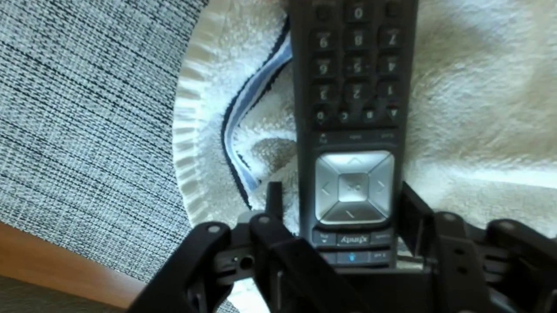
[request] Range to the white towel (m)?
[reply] 0.144 m
